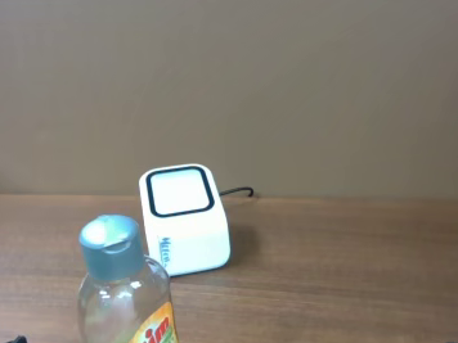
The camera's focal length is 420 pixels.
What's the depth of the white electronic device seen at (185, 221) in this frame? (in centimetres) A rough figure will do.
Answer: 45 cm
